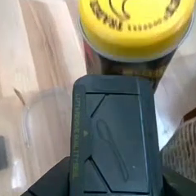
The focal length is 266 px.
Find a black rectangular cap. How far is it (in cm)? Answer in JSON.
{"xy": [80, 172], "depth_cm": 8.1}
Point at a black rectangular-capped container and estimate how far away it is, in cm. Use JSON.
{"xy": [116, 153], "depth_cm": 8.4}
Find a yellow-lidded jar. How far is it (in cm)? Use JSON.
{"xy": [134, 13], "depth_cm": 10.3}
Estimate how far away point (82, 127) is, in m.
0.09
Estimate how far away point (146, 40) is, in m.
0.10
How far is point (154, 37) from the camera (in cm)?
10.1
